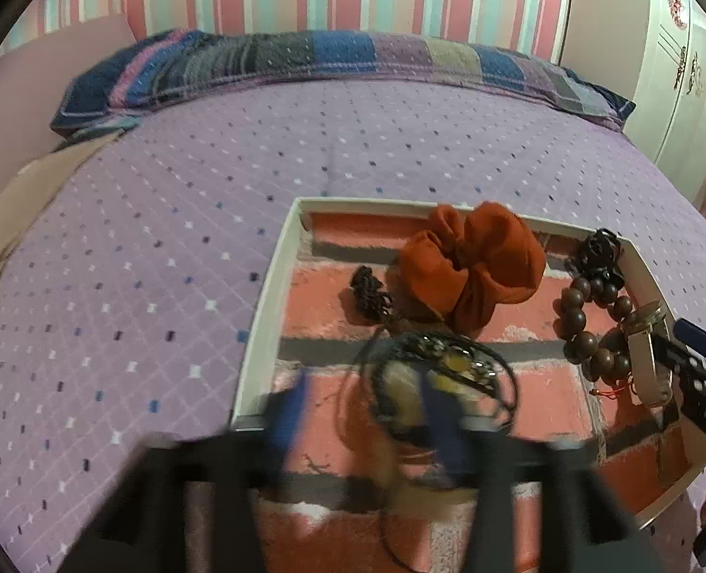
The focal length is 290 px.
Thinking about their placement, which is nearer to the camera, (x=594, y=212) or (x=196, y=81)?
(x=594, y=212)

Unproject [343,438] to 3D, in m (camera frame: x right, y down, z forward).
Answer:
(-0.005, 0.076, 0.134)

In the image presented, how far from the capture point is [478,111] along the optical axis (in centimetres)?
50.0

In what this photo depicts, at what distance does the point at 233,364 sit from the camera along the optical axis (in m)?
0.16

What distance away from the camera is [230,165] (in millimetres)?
318

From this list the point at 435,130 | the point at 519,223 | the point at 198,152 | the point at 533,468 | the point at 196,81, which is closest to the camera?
the point at 533,468

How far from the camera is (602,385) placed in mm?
143

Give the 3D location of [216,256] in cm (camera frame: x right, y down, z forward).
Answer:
(-11.0, -2.5, 21.9)

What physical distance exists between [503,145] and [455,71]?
488mm

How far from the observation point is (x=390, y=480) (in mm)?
120

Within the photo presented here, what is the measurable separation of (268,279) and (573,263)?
0.26 meters

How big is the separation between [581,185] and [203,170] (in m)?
0.53

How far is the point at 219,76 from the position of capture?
0.60m

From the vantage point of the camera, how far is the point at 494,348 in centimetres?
16.6

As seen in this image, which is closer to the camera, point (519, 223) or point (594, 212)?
point (519, 223)

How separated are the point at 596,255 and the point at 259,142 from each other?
419mm

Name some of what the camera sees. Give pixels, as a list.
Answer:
- black braided bracelets (442,368)

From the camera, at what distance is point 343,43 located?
0.60 meters
